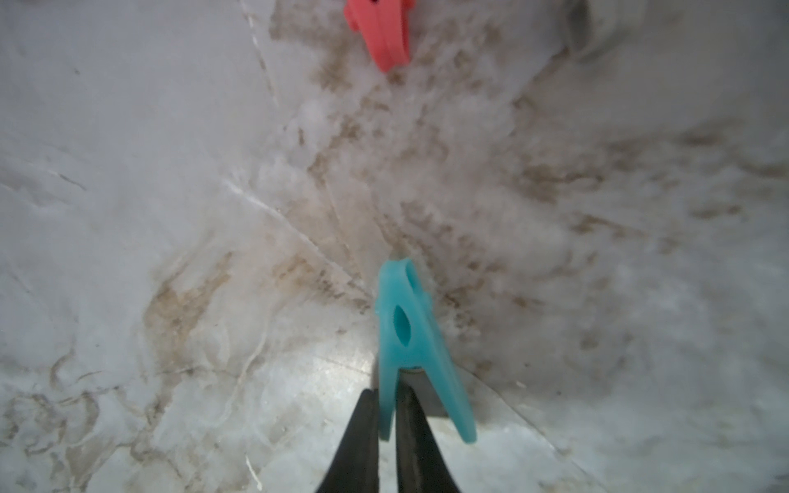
> Find: distance between gripper tips and the red clothespin seen at <379, 17>. (in centimeters) Format: JSON
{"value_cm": 10.3}
